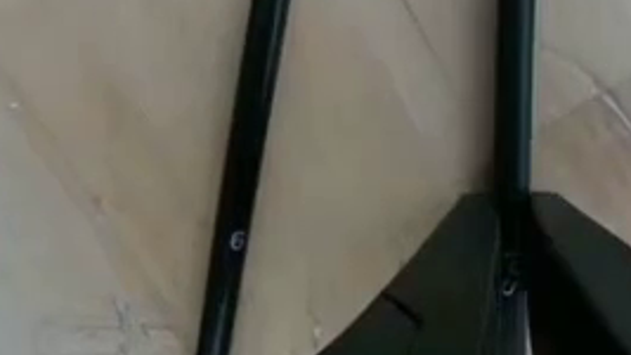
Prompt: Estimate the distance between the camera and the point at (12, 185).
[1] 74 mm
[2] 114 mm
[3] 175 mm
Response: [2]

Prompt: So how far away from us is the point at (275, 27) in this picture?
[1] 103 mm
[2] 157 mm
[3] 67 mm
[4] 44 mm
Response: [1]

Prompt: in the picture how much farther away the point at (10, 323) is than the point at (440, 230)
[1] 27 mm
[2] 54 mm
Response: [1]

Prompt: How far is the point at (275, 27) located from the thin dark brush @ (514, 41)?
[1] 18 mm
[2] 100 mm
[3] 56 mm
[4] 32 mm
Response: [4]

